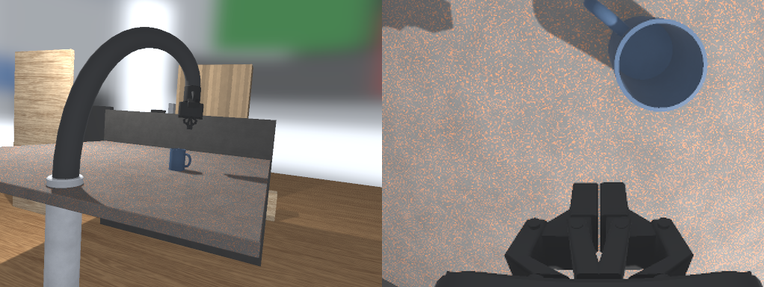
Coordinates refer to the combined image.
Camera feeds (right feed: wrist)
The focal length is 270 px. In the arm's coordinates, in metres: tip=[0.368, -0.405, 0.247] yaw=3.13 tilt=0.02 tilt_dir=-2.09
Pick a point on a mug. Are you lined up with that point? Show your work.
Mug: pixel (653, 58)
Where the gripper would land: (597, 91)
Gap right in the picture ≈ 0.057 m
Gap up in the picture ≈ 0.036 m
Picture right, in the arm's axes = (cos(yaw), sin(yaw)) = (cos(3.13), sin(3.13)) = (-1.000, 0.012)
Picture up, in the arm's axes = (-sin(yaw), cos(yaw)) = (-0.012, -1.000)
Move = gap right × picture right + gap up × picture up = 0.057 × (-1.000, 0.012) + 0.036 × (-0.012, -1.000) = (-0.057, -0.035) m
Target = tip + move = (0.368, -0.405) + (-0.057, -0.035) = (0.311, -0.440) m
Distance to move = √((-0.057)² + (-0.035)²) = 0.067 m
Lined up (within 0.02 m)? 0.067 ≥ 0.02, so no
